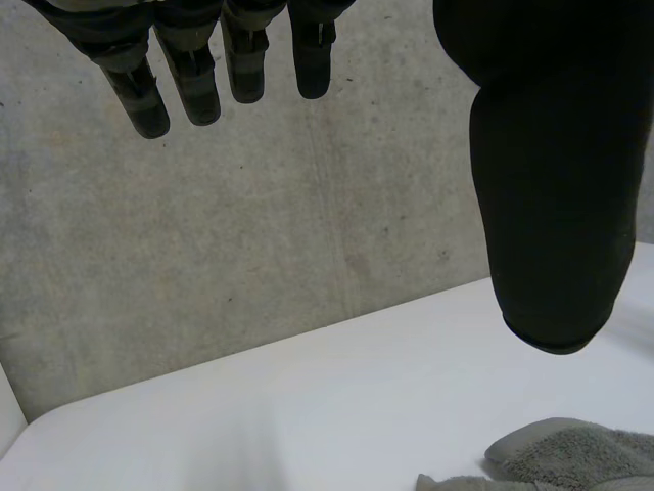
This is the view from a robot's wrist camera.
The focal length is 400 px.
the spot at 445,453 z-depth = 458 mm
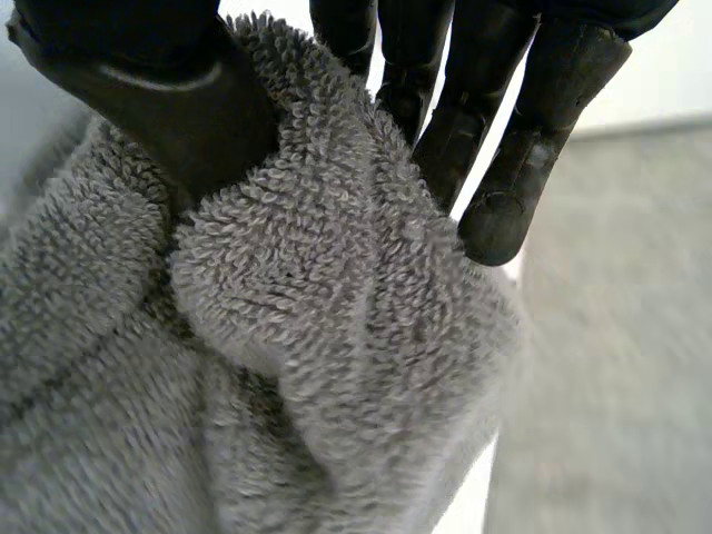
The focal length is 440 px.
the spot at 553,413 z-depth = 612 mm
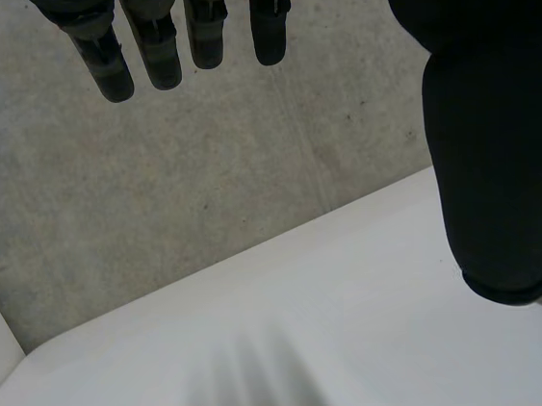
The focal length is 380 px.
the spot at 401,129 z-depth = 738 mm
